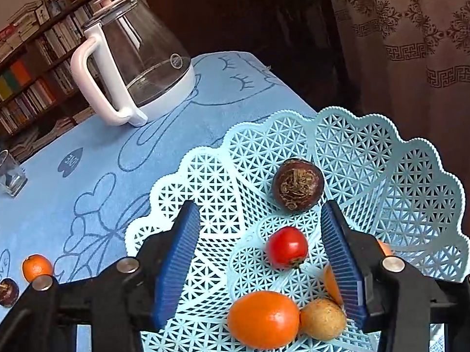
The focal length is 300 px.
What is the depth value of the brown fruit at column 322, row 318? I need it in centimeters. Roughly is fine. Somewhere near 14 centimeters.
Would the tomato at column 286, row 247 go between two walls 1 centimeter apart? Nope
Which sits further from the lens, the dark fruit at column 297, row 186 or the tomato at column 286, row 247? The dark fruit, by depth.
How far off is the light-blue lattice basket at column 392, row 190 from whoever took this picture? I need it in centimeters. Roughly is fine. Maybe 19 centimeters.
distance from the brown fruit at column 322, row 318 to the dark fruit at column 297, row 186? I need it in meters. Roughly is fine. That's roughly 0.10 meters.
